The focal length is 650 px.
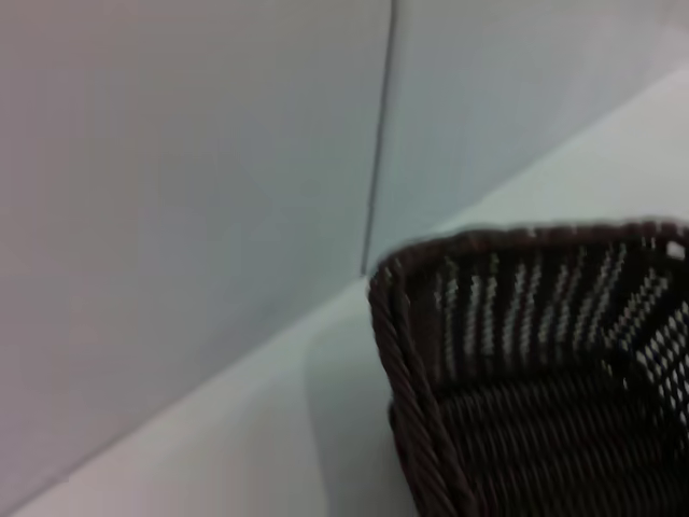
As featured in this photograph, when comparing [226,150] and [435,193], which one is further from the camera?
[435,193]

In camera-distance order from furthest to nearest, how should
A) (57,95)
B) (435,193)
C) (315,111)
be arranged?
1. (435,193)
2. (315,111)
3. (57,95)

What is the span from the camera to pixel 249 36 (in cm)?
29.4

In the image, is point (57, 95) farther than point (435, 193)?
No

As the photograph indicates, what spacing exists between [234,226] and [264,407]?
127 millimetres

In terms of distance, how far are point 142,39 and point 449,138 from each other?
274mm

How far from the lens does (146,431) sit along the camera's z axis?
0.401 m

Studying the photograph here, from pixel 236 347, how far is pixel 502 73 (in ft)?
0.894

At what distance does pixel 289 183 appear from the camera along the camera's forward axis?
0.368m

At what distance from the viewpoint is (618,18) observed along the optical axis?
56.1 centimetres

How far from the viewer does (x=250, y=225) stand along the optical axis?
1.192 ft

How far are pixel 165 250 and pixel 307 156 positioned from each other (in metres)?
0.093

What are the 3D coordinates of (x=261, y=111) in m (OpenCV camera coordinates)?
(-0.037, -0.073, 0.321)

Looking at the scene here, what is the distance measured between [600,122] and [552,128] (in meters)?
0.102

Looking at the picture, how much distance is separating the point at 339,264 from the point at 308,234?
0.056 m

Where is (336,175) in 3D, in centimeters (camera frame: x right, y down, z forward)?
(-0.1, -5.2, 39.7)

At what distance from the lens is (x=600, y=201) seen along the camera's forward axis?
58.3 cm

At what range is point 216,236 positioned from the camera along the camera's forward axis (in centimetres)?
34.8

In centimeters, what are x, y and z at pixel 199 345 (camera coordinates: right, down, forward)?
(-8.3, 5.1, 39.7)

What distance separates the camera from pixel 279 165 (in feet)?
1.157

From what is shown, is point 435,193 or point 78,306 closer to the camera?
point 78,306

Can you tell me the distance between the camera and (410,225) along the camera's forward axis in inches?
20.21

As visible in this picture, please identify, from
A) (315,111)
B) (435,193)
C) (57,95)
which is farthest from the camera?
(435,193)
